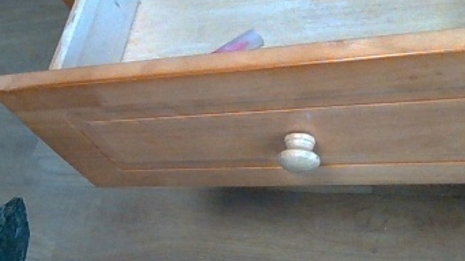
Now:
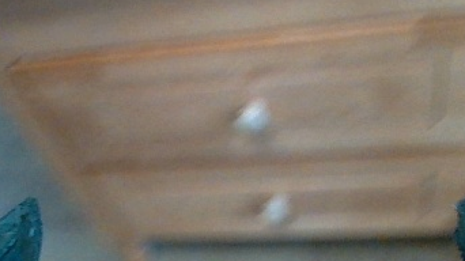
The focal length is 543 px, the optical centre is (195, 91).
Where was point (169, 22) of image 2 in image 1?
out of view
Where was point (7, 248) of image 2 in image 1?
on the gripper
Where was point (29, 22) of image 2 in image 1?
out of view
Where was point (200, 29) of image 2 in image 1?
out of view
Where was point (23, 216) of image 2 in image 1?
on the gripper
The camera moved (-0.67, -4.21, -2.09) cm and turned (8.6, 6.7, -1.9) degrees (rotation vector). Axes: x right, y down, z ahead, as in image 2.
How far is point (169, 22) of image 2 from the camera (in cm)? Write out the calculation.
Same point in image 1: out of view, so can't triangulate
Depth ~ 39.7 cm
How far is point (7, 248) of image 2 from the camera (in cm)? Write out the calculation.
Same point in image 1: it moves with the camera, so can't triangulate
Depth ~ 8.3 cm
